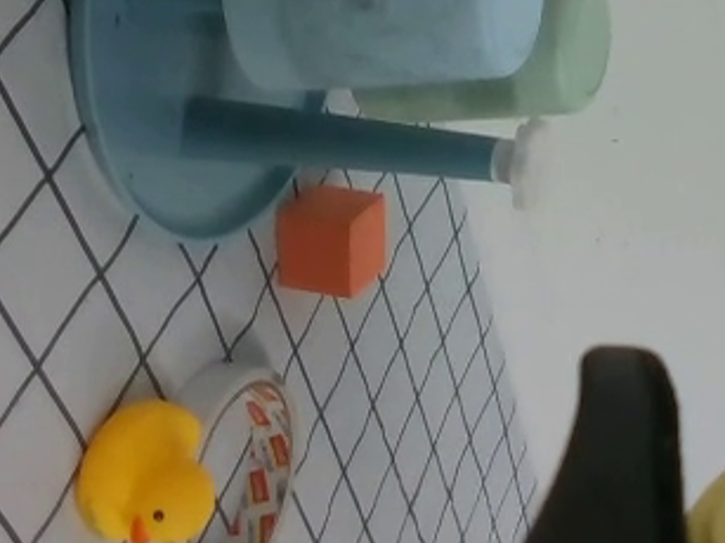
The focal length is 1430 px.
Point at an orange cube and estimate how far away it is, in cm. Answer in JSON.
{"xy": [329, 227], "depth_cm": 56.9}
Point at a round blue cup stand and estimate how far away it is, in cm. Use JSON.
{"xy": [199, 145], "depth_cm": 49.7}
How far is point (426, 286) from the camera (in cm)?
73.8
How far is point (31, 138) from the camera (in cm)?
42.4
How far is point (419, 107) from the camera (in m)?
0.503
